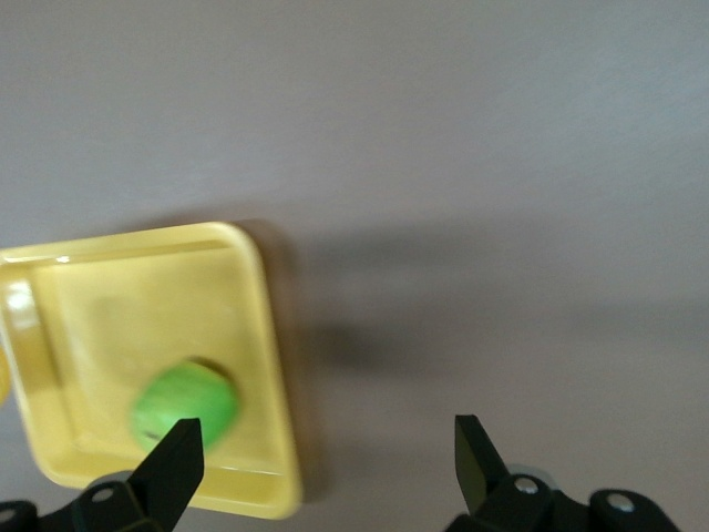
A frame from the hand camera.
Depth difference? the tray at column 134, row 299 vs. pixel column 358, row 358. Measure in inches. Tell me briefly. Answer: Approximately 2.5 inches.
